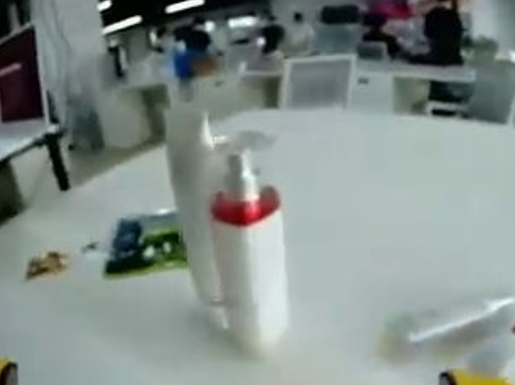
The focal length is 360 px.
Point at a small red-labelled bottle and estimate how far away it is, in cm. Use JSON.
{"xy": [247, 208], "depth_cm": 21.8}
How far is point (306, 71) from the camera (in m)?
1.69
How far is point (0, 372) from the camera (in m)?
0.08
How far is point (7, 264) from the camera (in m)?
0.46
